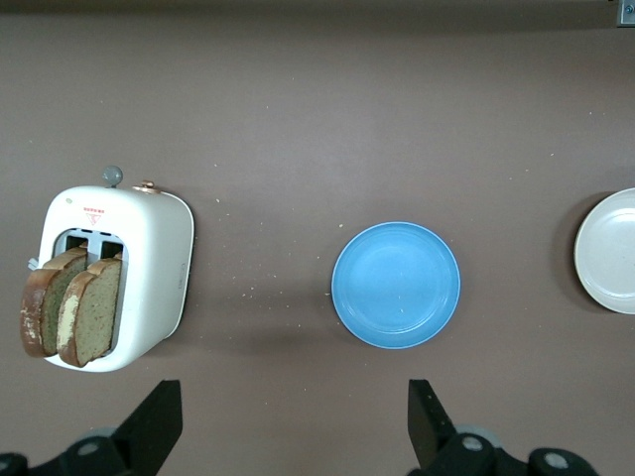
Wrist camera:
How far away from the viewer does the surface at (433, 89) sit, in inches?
It's 23.2in away.

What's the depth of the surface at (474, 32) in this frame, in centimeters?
About 58.3cm from the camera.

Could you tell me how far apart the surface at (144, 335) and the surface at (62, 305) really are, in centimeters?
approx 12.0cm

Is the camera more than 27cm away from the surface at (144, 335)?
Yes

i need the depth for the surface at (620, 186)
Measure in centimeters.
Estimated at 60.4cm.

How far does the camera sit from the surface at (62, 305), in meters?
Depth: 0.374m.

